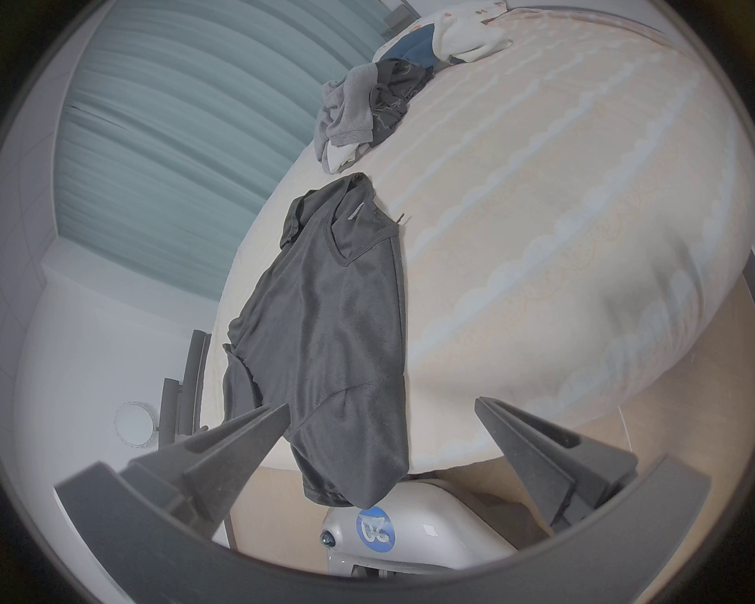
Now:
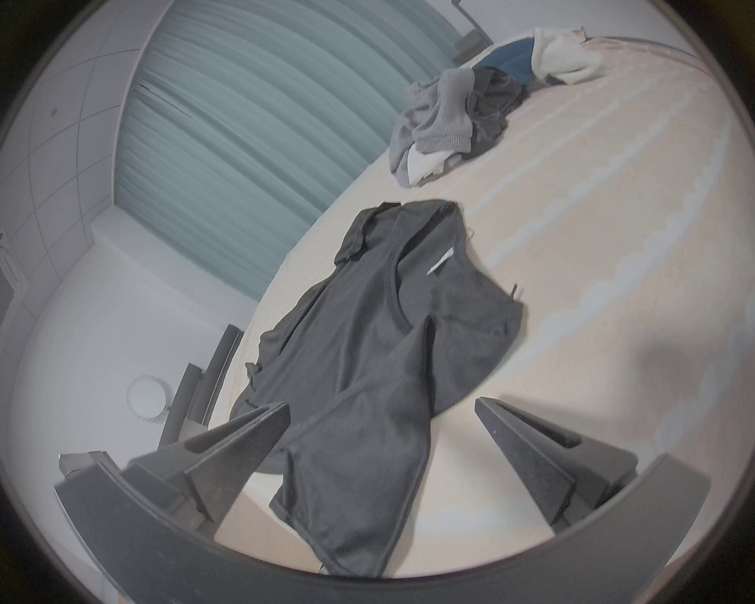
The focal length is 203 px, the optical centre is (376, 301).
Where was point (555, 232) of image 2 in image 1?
[409, 201]
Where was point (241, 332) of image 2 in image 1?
[207, 334]
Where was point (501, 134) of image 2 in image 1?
[400, 120]
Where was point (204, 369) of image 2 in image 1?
[181, 380]
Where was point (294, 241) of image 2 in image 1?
[243, 232]
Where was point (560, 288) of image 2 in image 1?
[405, 236]
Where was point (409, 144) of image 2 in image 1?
[327, 138]
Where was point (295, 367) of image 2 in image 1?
[262, 334]
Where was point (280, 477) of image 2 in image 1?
hidden
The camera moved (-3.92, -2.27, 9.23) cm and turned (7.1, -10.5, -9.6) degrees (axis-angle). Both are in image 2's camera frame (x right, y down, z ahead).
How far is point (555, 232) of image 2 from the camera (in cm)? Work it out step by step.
Same point in image 1: (409, 201)
Lens distortion: too large to triangulate
Estimated depth ~ 11.2 cm
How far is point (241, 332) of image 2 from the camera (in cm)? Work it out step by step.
Same point in image 1: (207, 334)
Lens distortion: too large to triangulate
Estimated depth ~ 221.5 cm
